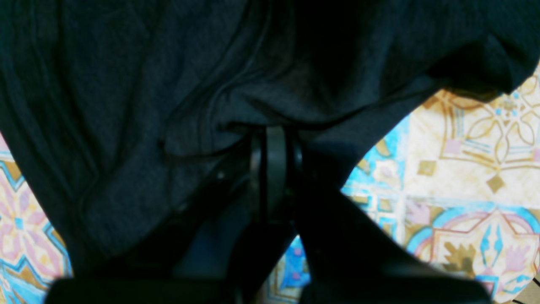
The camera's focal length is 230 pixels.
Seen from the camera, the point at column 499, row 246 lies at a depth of 10 centimetres.
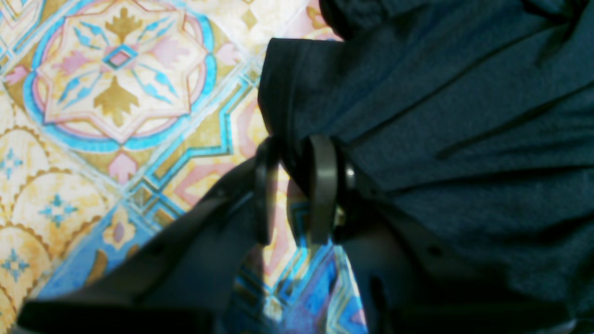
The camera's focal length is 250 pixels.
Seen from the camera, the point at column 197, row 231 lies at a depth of 6 centimetres.
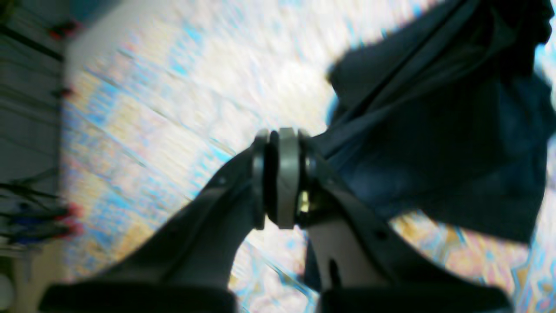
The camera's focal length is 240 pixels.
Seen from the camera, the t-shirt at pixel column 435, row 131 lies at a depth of 28 centimetres.
